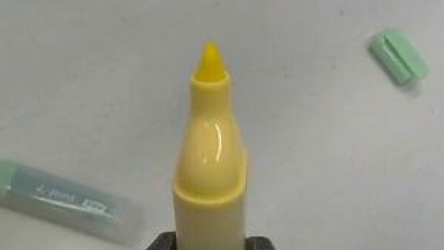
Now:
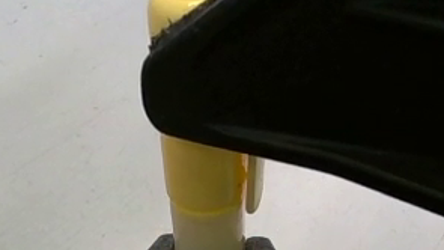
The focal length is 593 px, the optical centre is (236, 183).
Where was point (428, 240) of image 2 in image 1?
[437, 202]
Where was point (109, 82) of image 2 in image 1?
out of view
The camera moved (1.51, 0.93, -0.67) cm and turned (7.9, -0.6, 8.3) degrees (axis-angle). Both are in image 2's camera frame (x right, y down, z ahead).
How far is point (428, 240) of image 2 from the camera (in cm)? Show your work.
In image 1: (437, 202)
Lens distortion: small
Without the rotation = (437, 202) rotated by (-7.9, 0.6, -8.3) degrees = (453, 254)
Disparity in x = 453 - 428 = 25 px
Pixels from centre = 453 - 236 = 217 px
Depth = (focal length · move right - pixels from centre · move ahead) / disparity = (593 · 1.51 - 217 · (-0.67)) / 25 = (895.43 - (-145.39)) / 25 = 1040.82 / 25 = 41.6 cm
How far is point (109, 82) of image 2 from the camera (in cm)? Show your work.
In image 1: out of view, so can't triangulate
Estimated depth ≈ 40.8 cm
